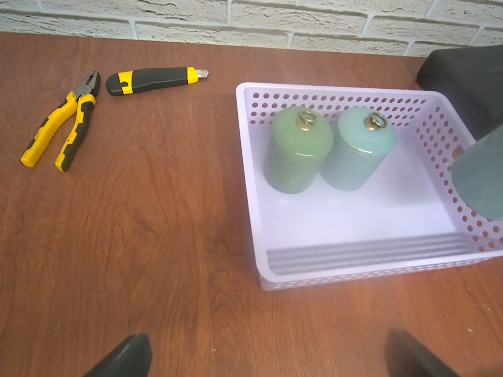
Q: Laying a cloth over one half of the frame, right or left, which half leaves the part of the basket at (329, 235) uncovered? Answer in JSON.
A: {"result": "left"}
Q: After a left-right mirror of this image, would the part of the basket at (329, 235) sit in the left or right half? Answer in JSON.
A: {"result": "left"}
